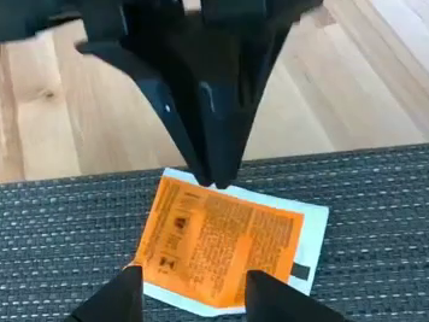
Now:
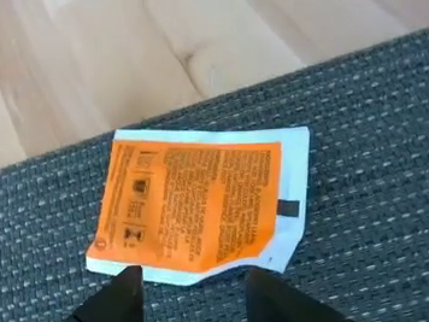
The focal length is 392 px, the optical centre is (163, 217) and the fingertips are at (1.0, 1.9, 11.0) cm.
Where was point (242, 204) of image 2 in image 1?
[264, 259]
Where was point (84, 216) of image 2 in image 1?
[125, 237]
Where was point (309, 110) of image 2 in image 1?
[332, 189]
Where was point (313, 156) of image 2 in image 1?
[329, 229]
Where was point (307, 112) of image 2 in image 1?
[330, 190]
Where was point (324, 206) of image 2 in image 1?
[330, 273]
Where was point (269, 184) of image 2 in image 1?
[288, 247]
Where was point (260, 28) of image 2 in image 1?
[303, 108]
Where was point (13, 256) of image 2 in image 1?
[56, 258]
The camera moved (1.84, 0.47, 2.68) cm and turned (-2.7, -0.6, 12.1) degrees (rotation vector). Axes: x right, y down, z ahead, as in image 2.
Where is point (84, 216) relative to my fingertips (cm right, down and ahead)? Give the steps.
In image 1: (125, 237)
Lens distortion: small
Corrected for the turn = (125, 237) rotated by (2.7, 0.6, -12.1) degrees = (132, 226)
Shift in x = 132 - 84 = 48 px
Pixels from centre = 132 - 163 = -31 px
Depth = (focal length × move right - pixels from centre × move ahead) / shift = (392 × 1.84 - (-31) × 2.68) / 48 = (721.28 - (-83.08)) / 48 = 804.36 / 48 = 16.8 cm
Right of the camera = (x - centre x) × depth / focal length = (84 - 163) × 16.8 / 392 = -3.4 cm
Down from the camera = (y - centre y) × depth / focal length = (216 - 217) × 16.8 / 392 = 0.0 cm
Offset = (right, down, depth) - fingertips = (-3.4, 0.0, 16.8) - (1.0, 1.9, 11.0) = (-4.4, -1.9, 5.8) cm
Between the fingers? no
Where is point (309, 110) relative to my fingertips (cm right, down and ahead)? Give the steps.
In image 1: (332, 189)
Lens distortion: small
Corrected for the turn = (332, 189) rotated by (2.7, 0.6, -12.1) degrees = (326, 135)
Shift in y = 135 - 110 = 25 px
Pixels from centre = 135 - 217 = -82 px
Depth = (focal length × move down - pixels from centre × move ahead) / shift = (392 × 0.47 - (-82) × 2.68) / 25 = (184.24 - (-219.76)) / 25 = 404 / 25 = 16.2 cm
Right of the camera = (x - centre x) × depth / focal length = (309 - 163) × 16.2 / 392 = 6.0 cm
Down from the camera = (y - centre y) × depth / focal length = (110 - 217) × 16.2 / 392 = -4.4 cm
Offset = (right, down, depth) - fingertips = (6.0, -4.4, 16.2) - (1.0, 1.9, 11.0) = (5.0, -6.3, 5.2) cm
Between the fingers? no
